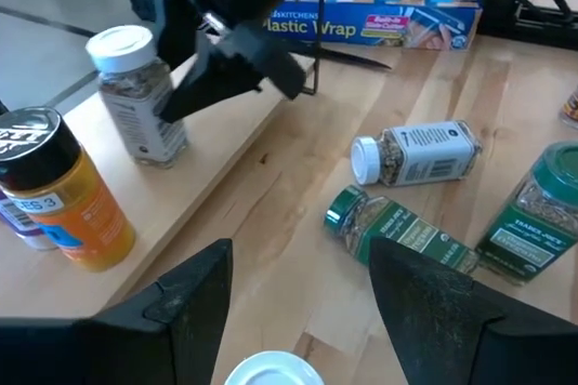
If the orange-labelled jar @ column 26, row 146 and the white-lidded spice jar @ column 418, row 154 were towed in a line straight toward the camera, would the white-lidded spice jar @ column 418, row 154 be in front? no
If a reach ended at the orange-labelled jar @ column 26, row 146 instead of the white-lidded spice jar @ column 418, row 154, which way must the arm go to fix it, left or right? right
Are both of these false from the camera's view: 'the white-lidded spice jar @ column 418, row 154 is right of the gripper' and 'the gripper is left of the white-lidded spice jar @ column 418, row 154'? no
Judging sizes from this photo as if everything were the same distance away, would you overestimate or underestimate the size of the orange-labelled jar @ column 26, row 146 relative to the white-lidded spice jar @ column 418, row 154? overestimate
